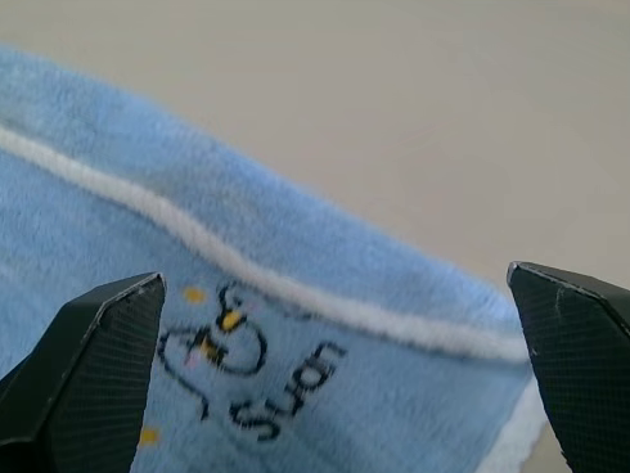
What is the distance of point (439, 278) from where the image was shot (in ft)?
0.488

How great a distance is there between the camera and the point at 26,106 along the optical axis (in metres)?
0.201

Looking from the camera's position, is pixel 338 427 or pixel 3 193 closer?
pixel 338 427

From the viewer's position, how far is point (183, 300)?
145 millimetres

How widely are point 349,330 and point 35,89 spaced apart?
15.8 centimetres

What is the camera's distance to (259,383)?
13.1cm

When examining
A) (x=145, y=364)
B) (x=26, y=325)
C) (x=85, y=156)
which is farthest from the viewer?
(x=85, y=156)

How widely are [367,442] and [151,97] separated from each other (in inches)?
6.48

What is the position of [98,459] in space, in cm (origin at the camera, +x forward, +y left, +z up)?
(6.7, 3.0, -3.1)

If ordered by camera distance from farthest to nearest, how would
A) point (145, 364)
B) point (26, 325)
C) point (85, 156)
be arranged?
1. point (85, 156)
2. point (26, 325)
3. point (145, 364)

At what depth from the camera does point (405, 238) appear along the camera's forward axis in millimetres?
164

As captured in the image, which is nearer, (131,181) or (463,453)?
(463,453)

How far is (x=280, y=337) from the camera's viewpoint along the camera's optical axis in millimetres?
140

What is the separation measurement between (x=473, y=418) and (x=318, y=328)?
1.82 inches

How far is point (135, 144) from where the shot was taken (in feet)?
0.614

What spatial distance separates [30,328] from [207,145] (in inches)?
3.49

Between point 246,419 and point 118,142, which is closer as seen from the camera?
point 246,419

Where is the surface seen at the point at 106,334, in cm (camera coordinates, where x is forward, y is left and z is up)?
(7.2, 3.1, -1.4)

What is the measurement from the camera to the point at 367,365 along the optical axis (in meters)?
0.135

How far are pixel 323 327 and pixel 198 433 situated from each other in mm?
44

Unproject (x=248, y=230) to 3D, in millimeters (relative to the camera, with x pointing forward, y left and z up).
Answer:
(160, 21, 2)

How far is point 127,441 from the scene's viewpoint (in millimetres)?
79

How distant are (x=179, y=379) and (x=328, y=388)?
3.9cm
